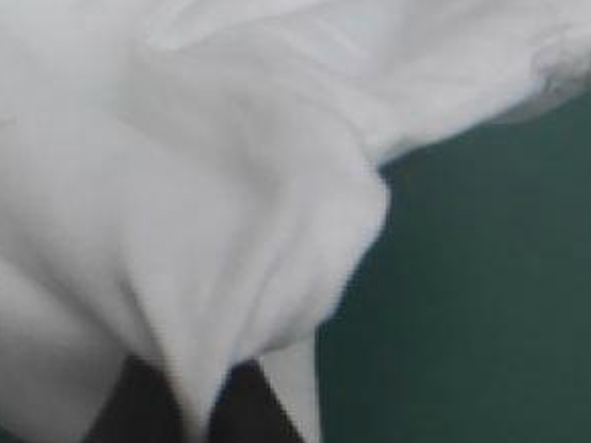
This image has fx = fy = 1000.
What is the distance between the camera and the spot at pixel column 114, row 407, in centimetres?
Approximately 10.2 centimetres
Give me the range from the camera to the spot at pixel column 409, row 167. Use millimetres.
Approximately 274 millimetres
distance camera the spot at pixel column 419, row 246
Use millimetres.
Approximately 276 millimetres
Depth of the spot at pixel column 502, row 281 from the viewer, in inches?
Approximately 10.9 inches
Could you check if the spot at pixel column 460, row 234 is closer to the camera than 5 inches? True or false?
False
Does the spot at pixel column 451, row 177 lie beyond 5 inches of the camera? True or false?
True
